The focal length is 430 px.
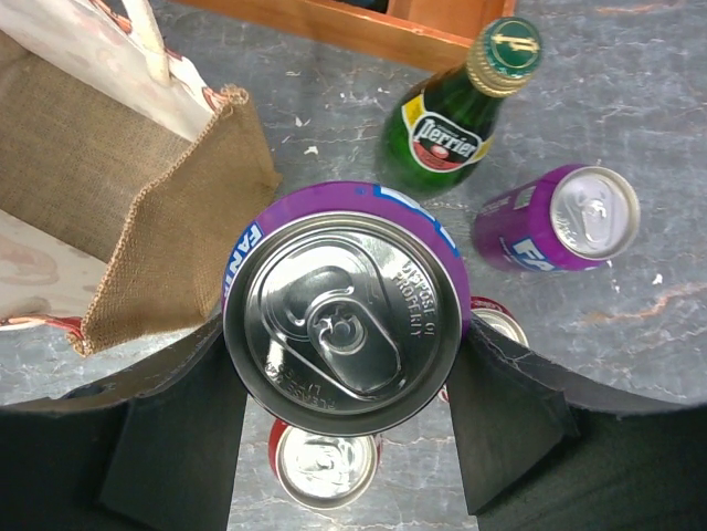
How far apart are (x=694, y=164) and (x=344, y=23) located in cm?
32.2

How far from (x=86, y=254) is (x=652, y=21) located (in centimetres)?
50.7

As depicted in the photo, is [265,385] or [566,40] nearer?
[265,385]

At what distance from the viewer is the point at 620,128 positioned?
0.368 metres

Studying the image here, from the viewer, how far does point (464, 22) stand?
35.6 centimetres

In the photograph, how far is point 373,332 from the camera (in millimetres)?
104

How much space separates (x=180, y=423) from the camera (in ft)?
0.264

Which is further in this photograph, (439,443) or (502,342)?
(439,443)

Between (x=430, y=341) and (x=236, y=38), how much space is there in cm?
33.0

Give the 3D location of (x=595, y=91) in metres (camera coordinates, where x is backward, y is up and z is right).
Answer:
(-0.367, 0.151, 0.209)

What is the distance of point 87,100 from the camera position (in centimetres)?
33.1

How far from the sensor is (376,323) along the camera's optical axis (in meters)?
0.104

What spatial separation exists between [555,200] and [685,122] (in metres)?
0.236

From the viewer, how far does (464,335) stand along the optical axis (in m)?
0.117

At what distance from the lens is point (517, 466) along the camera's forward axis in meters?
0.082

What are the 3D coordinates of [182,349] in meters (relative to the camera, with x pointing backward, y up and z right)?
(-0.100, -0.019, -0.040)

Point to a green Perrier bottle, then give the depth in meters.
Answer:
[453,123], 0.214 meters

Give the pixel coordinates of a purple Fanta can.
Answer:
(344, 304)

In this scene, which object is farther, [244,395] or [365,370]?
[244,395]

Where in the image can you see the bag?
(134, 199)
